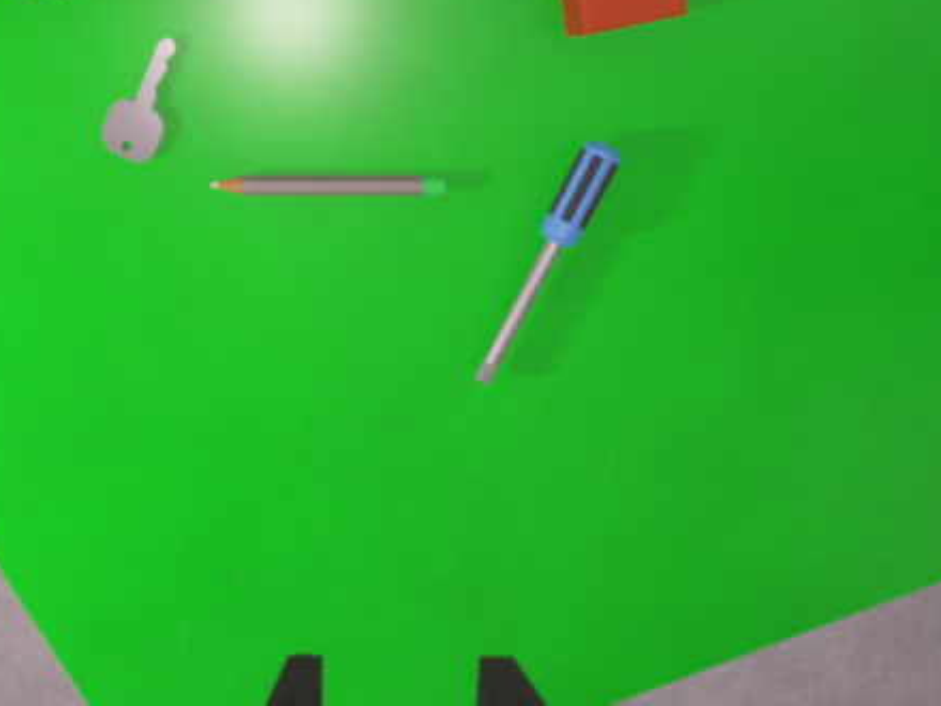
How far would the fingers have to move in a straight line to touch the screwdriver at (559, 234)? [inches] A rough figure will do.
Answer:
11 in.
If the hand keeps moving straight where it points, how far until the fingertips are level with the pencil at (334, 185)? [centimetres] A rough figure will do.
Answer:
Roughly 26 cm ahead of the tips.
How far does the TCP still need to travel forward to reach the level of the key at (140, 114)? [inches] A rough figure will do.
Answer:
10 in more.
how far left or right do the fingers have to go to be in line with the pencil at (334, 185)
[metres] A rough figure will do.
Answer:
It's 0.01 m left.
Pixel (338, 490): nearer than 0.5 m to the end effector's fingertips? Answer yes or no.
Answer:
Yes
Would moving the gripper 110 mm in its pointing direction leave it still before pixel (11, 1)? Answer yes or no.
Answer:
Yes
